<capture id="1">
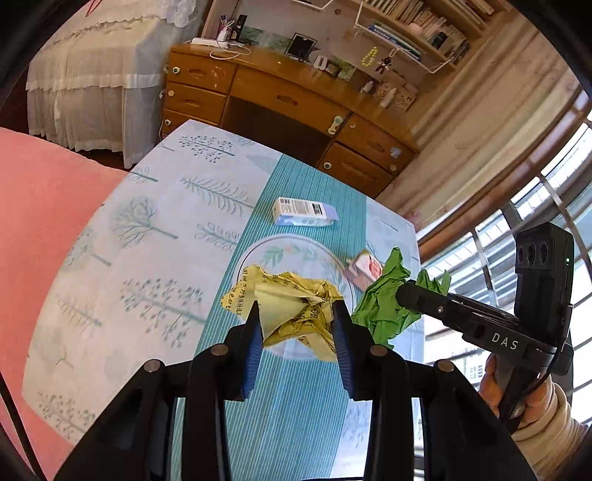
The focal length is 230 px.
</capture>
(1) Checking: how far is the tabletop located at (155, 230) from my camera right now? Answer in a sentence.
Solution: The distance from the camera to the tabletop located at (155, 230) is 29.0 cm.
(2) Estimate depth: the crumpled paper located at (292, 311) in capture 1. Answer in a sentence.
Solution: The range from the camera to the crumpled paper located at (292, 311) in capture 1 is 12.4 cm.
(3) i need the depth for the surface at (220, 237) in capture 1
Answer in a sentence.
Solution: The surface at (220, 237) in capture 1 sits 33.0 cm from the camera.
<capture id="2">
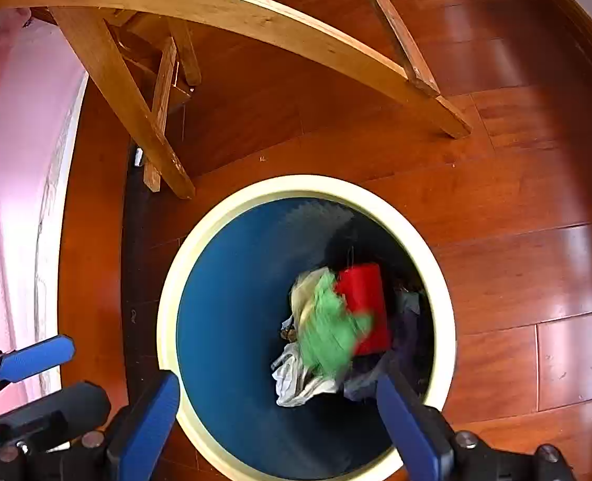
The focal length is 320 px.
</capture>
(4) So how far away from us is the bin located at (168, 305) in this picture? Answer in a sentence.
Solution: The bin located at (168, 305) appears at a camera distance of 25.9 cm.
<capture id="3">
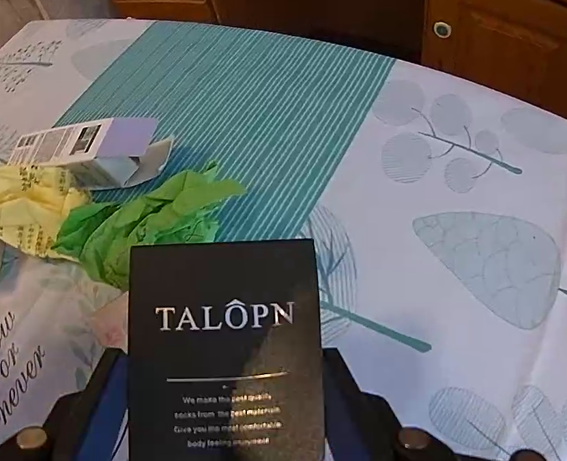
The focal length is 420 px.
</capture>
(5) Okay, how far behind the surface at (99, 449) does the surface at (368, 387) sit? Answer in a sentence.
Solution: Relative to the surface at (99, 449), the surface at (368, 387) is further back by 9.9 cm.
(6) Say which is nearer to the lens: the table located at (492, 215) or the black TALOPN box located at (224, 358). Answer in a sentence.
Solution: Comparing the table located at (492, 215) with the black TALOPN box located at (224, 358), the nearer to the camera is the black TALOPN box.
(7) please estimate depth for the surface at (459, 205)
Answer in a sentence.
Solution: From where the picture was taken, the surface at (459, 205) is about 21.3 cm away.
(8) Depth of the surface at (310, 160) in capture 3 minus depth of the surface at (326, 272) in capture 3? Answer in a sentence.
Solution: The surface at (310, 160) in capture 3 is more remote from the camera than the surface at (326, 272) in capture 3 by 3.5 cm.
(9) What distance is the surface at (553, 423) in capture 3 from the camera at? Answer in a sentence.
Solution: The depth at the surface at (553, 423) in capture 3 is 15.0 cm.
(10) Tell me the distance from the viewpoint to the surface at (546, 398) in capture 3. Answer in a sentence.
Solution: The surface at (546, 398) in capture 3 lies at roughly 15.7 cm from the camera.
